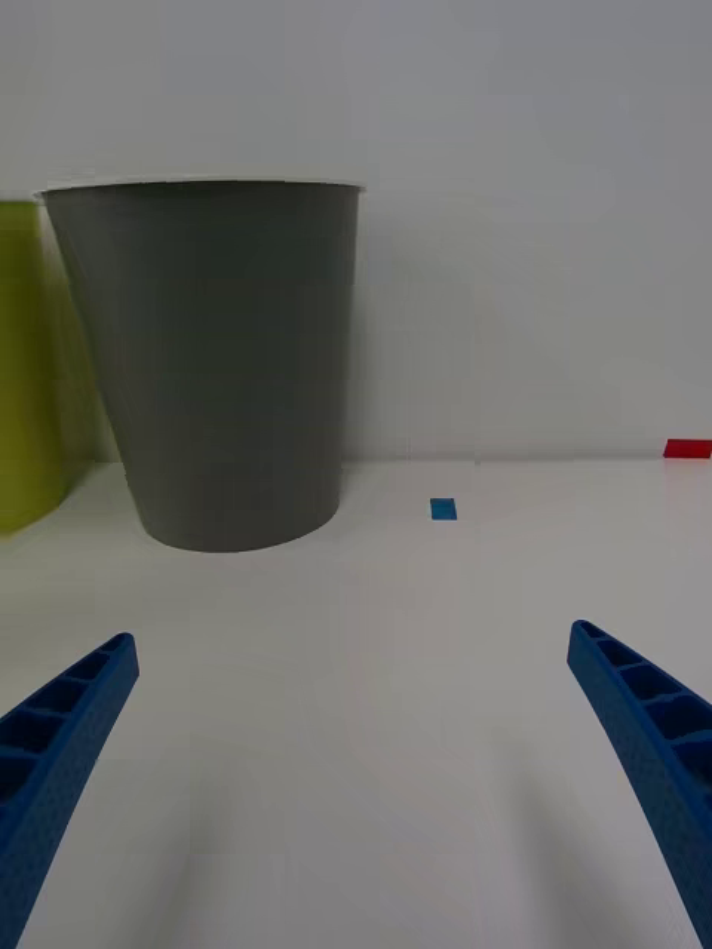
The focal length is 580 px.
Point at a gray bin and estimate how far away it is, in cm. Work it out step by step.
Pixel: (218, 350)
Edge pixels: (201, 181), (201, 549)
Apparent size = 549 - 181 = 368 px
Physical size ≈ 22.8 cm
Depth = focal length · physical size / apparent size = 580 · 22.8 / 368 = 35.9 cm
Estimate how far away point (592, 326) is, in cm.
50.5
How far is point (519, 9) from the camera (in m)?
0.414
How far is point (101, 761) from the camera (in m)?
0.240
